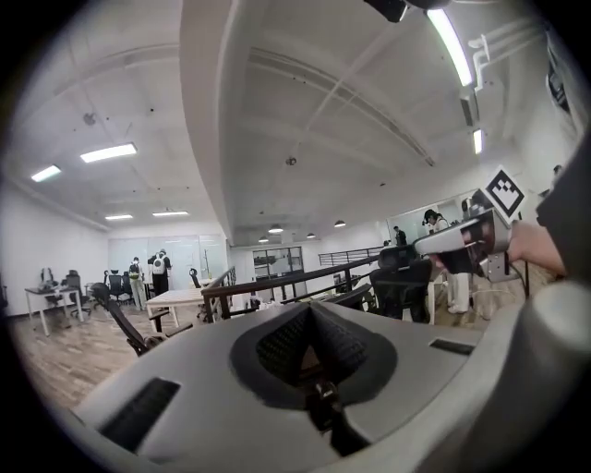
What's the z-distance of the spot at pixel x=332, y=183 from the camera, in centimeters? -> 430.0 cm
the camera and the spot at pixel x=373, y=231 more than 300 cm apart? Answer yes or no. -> yes
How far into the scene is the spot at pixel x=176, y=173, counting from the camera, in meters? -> 2.744 m
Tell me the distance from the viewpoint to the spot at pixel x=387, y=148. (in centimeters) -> 279.4 cm
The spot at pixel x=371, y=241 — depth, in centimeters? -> 583.4 cm
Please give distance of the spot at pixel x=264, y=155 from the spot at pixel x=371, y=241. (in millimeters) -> 5429 mm
